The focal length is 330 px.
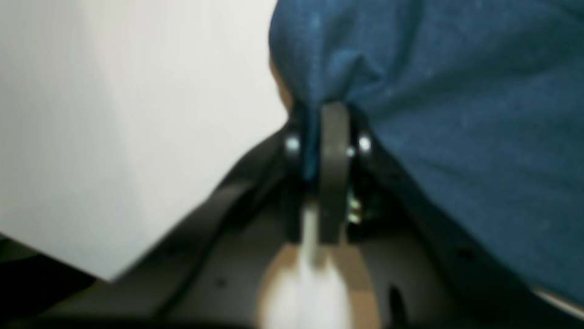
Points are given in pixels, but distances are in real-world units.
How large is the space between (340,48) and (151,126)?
0.248 ft

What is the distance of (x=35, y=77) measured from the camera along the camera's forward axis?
144 millimetres

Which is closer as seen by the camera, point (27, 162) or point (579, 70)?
point (579, 70)

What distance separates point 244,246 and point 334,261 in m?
0.049

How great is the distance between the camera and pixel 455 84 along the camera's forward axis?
0.106 m

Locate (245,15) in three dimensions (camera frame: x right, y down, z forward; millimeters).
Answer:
(-16, -54, 119)

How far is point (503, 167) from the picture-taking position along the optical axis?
0.347 ft

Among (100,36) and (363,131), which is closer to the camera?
(363,131)

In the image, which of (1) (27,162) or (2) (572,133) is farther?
(1) (27,162)

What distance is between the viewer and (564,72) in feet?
0.329

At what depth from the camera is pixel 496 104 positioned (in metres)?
0.105

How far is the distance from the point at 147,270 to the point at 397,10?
104 mm

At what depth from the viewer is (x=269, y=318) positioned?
124 millimetres

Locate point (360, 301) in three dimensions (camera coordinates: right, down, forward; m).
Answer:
(0.024, 0.047, 0.116)

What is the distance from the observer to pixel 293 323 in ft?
0.398

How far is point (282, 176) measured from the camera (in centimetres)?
9.0

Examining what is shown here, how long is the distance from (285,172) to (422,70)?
5.8cm

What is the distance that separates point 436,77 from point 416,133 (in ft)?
0.064

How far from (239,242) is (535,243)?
0.319ft

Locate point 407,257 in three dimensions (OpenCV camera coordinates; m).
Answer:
(0.025, 0.020, 0.072)

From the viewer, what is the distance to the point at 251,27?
0.389 ft
